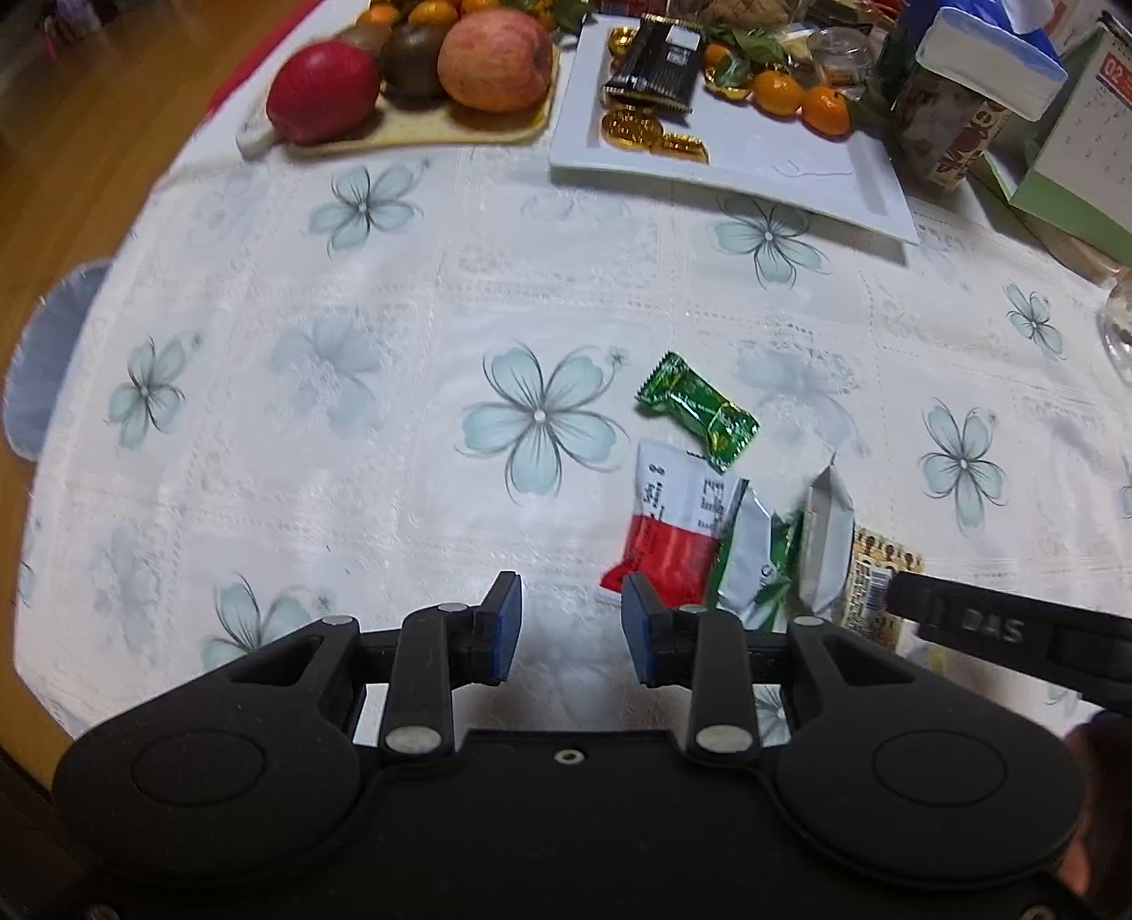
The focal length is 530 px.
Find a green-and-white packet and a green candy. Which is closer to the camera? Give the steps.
Green-and-white packet: at (754, 566), depth ≈ 19.8 cm
Green candy: at (696, 409), depth ≈ 24.0 cm
Comparison: 19.8 < 24.0
Closer to the camera: green-and-white packet
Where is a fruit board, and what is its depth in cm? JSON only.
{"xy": [396, 131], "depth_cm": 30.5}
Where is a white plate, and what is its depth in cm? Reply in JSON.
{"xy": [778, 170], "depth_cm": 30.5}
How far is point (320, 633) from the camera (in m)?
0.089
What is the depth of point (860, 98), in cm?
29.8
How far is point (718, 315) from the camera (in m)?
0.271
